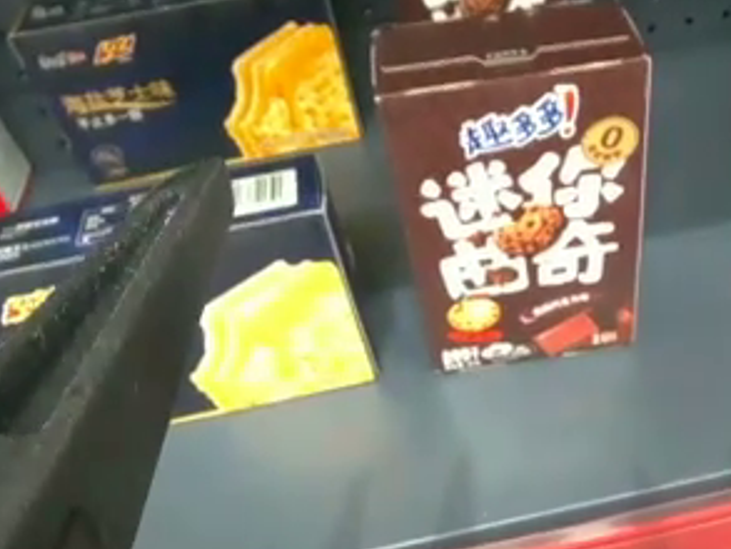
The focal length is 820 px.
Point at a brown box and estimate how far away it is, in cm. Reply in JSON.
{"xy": [515, 91], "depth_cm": 26.7}
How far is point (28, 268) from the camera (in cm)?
28.7
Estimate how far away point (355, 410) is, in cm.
36.3
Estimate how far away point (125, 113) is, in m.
0.46
